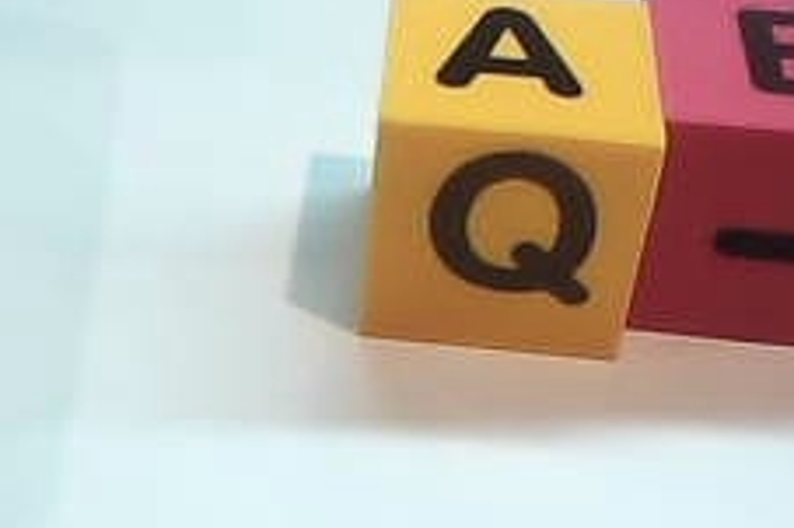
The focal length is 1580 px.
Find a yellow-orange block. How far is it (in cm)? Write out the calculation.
Pixel: (522, 138)
Opposite edges: (374, 155), (656, 183)
Span in the image = √((656 - 374)² + (183 - 155)²) = 283 px
True span ≈ 4.9 cm
Distance from the camera = focal length × true span / span in the image = 1580 × 4.9 / 283 = 27.4 cm
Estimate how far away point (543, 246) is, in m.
0.29
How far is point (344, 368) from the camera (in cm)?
29.7
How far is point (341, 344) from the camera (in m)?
0.30
